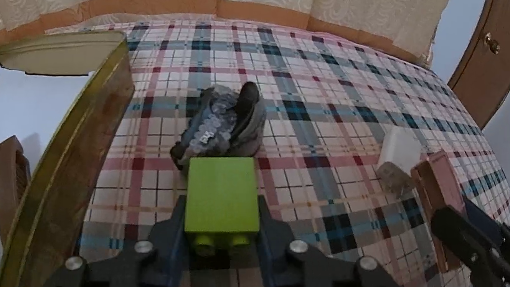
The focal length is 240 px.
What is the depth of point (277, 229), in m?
0.088
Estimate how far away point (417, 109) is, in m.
0.237
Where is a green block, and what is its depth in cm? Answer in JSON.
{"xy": [222, 216], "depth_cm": 9.4}
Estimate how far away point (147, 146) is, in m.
0.154
